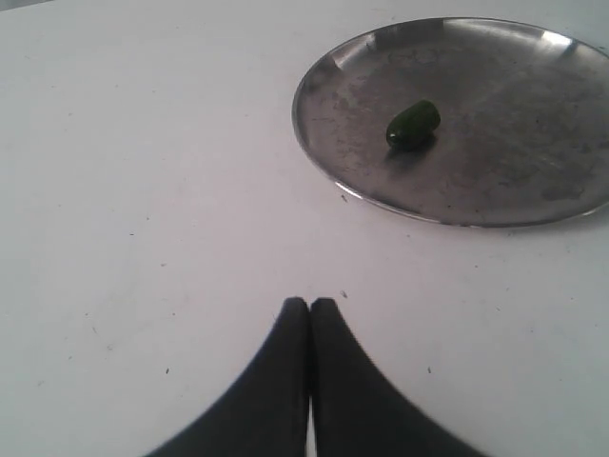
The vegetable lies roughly 9.2in from the fingertips.
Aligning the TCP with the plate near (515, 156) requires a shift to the right.
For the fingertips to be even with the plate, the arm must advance 8.1in.
